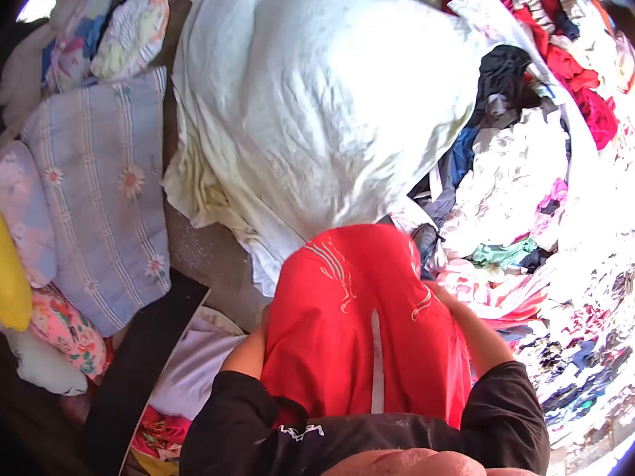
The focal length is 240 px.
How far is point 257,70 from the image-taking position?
2.273ft

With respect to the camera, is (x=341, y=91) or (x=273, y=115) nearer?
(x=341, y=91)

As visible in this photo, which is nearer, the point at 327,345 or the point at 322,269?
the point at 327,345

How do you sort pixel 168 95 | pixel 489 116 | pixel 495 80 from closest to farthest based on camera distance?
pixel 495 80 → pixel 489 116 → pixel 168 95

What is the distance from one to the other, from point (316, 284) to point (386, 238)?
0.226 m

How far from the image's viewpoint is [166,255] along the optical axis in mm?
1334

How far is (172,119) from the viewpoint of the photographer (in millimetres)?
980

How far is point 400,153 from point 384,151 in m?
0.055

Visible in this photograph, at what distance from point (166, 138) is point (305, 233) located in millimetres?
917

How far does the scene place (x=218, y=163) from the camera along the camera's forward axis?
39.28 inches

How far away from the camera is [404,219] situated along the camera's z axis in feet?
2.987

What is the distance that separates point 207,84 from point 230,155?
1.133 feet

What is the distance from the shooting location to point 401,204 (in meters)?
0.852

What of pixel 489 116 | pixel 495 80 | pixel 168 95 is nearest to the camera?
pixel 495 80

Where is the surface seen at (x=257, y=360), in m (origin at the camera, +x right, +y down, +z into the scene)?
(-0.148, 0.301, 0.533)

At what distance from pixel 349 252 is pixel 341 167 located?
0.331 m

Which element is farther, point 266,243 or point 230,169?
point 266,243

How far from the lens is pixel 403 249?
0.634 m

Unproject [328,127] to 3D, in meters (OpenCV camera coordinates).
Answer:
(0.036, -0.384, 0.785)

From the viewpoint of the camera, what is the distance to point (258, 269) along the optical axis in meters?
1.233

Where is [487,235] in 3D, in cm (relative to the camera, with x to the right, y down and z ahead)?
(65.5, -0.1, 77.8)

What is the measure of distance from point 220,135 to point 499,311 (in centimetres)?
151.3

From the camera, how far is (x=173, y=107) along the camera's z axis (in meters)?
0.947
